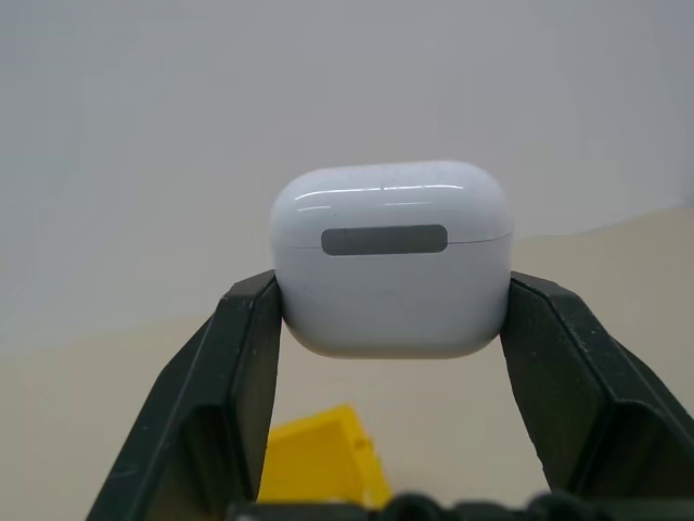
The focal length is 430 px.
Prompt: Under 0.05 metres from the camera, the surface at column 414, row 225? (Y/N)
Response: N.

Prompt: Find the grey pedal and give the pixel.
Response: I can't find the grey pedal in this picture.

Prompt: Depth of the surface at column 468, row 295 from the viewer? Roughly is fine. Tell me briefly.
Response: In camera coordinates, the surface at column 468, row 295 has a depth of 0.08 metres.

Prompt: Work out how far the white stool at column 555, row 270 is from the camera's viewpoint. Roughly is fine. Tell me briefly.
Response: I don't see a white stool.

